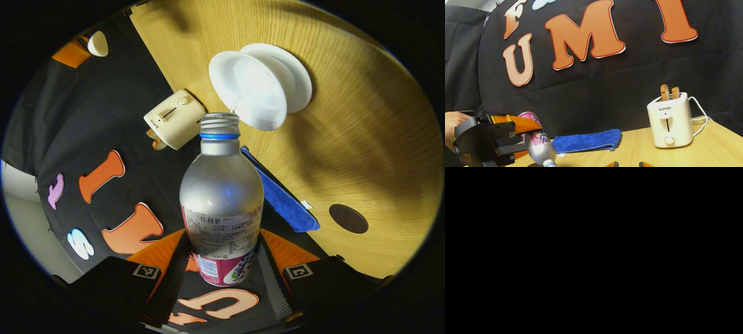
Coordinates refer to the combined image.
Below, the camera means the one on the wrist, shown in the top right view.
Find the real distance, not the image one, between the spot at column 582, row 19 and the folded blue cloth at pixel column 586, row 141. roughly 24.0 inches
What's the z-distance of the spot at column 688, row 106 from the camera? 13.8 inches from the camera.
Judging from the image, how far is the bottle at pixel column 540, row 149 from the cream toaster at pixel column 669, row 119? Straight line: 12.7 inches.
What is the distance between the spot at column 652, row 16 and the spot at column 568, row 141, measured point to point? Close to 27.5 inches.
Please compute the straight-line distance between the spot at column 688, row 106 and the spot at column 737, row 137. approx 7.2 inches
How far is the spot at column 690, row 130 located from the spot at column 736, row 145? Estimated: 5.7 inches.
